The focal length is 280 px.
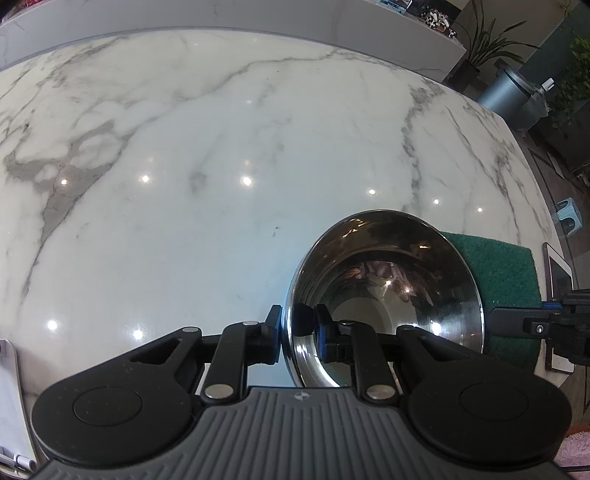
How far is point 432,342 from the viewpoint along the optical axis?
0.270 ft

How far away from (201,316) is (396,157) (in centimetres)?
25.4

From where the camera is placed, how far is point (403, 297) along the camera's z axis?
185 mm

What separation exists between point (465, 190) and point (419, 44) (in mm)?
1355

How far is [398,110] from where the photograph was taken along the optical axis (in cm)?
32.7

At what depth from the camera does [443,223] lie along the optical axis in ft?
0.885

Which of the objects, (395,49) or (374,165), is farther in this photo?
(395,49)

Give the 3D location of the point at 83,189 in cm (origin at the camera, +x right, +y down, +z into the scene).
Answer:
(-18.3, -4.8, 17.6)

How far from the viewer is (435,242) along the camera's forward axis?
166mm

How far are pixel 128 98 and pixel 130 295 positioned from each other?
0.209 metres

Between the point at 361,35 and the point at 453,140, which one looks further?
the point at 361,35

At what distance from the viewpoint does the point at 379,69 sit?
36.5 cm

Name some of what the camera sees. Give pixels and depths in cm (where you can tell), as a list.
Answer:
- shiny steel bowl [387,295]: 18.7 cm
- marble counter [221,166]: 21.9 cm
- pink cloth [575,450]

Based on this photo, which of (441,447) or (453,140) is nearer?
(441,447)

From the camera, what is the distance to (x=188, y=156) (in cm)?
21.4

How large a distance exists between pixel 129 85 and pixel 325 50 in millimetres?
283

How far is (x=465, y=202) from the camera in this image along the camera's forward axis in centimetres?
29.7

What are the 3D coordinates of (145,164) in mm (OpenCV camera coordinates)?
(-131, -70, 200)
